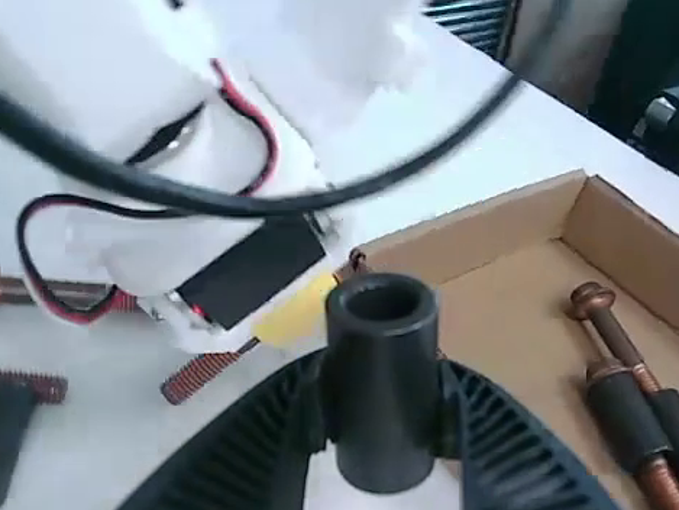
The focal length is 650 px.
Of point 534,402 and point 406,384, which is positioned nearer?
point 406,384

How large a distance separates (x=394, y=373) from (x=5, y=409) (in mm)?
137

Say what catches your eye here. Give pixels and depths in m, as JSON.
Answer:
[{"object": "black sleeve", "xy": [385, 339], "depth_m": 0.109}, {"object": "loose bolt", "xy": [13, 290], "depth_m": 0.235}]

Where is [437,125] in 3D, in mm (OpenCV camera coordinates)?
(61, -80, 401)

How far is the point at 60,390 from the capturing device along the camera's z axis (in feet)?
0.70

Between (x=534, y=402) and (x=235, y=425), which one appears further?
(x=534, y=402)

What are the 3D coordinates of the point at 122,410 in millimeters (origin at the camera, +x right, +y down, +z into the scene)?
(-69, 50, 216)

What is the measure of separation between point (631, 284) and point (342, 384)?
24.0cm

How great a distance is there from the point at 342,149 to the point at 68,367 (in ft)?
0.61

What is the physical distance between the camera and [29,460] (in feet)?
0.65

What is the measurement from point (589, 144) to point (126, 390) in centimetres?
35.1

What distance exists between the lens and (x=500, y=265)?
12.41 inches

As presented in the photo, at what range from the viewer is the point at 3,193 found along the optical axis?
266mm

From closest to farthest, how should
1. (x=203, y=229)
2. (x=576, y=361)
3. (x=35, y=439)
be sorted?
1. (x=203, y=229)
2. (x=35, y=439)
3. (x=576, y=361)

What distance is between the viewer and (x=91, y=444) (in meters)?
0.21

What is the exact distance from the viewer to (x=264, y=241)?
5.80 inches

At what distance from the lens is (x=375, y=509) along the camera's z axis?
213mm

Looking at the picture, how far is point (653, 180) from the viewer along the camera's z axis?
43.3cm
